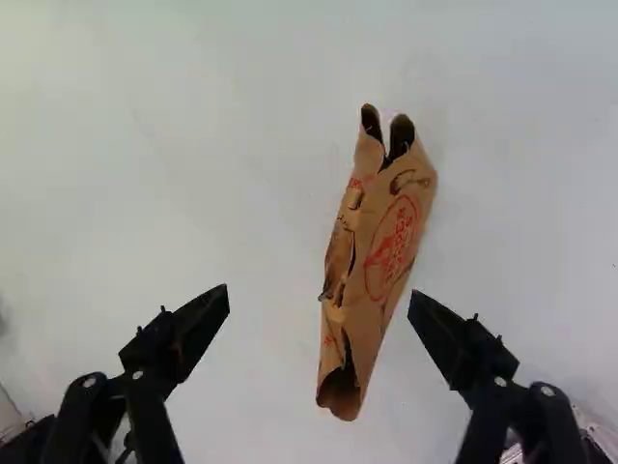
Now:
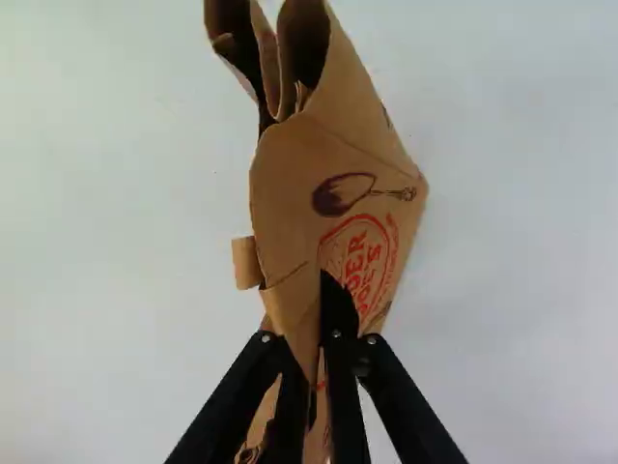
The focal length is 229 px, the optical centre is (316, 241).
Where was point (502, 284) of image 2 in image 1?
[495, 245]
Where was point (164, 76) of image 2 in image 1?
[245, 62]
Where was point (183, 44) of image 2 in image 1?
[264, 37]
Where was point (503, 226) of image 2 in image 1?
[501, 202]
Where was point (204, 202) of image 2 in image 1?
[270, 169]
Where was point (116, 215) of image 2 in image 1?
[194, 174]
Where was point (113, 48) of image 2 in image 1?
[199, 32]
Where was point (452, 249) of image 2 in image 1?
[461, 217]
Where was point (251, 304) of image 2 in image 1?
[302, 250]
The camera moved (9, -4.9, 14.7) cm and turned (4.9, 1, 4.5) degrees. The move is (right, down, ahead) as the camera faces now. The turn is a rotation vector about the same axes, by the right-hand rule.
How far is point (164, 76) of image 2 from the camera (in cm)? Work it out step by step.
In image 1: (245, 62)
Lens distortion: small
With the camera's turn undone = (245, 62) rotated by (-4.9, -1, -4.5) degrees = (233, 96)
Parallax in x = 233 - 164 = 69 px
Pixels from centre = 233 - 316 = -83 px
Depth = (focal length * move right - pixels from centre * move ahead) / parallax = (229 * 9 - (-83) * 14.7) / 69 = (2061 - (-1220.1)) / 69 = 3281.1 / 69 = 47.6 cm
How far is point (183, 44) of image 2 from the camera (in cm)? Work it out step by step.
In image 1: (264, 37)
Lens distortion: small
With the camera's turn undone = (264, 37) rotated by (-4.9, -1, -4.5) degrees = (249, 73)
Parallax in x = 249 - 183 = 66 px
Pixels from centre = 249 - 316 = -67 px
Depth = (focal length * move right - pixels from centre * move ahead) / parallax = (229 * 9 - (-67) * 14.7) / 66 = (2061 - (-984.9)) / 66 = 3045.9 / 66 = 46.1 cm
